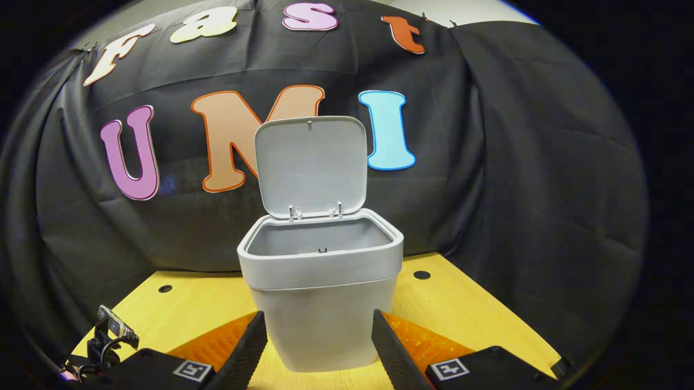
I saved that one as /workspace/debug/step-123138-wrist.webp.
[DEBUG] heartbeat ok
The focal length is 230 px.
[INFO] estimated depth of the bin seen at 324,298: 223mm
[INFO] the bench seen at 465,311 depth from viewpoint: 424mm
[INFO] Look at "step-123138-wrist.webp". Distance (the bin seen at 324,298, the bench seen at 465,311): 431mm
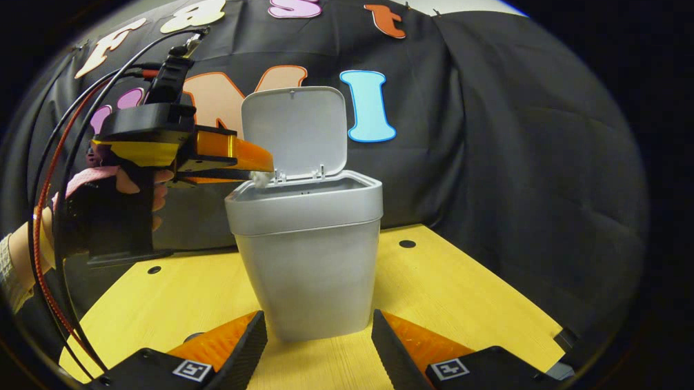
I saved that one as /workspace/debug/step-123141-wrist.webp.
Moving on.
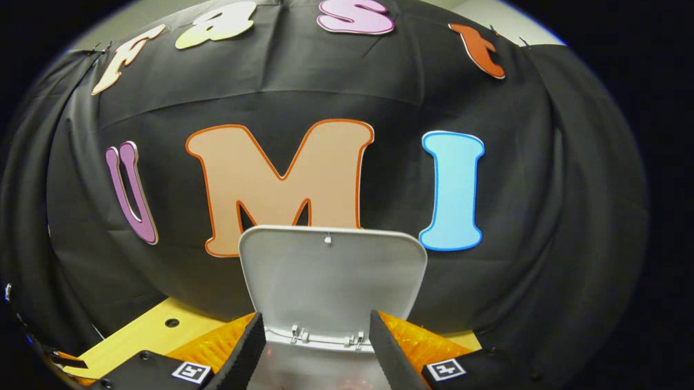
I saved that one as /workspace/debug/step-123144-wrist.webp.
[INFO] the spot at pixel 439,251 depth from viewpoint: 451mm
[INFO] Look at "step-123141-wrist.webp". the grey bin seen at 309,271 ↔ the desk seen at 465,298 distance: 378mm
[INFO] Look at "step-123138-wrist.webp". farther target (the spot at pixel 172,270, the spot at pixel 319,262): The spot at pixel 172,270
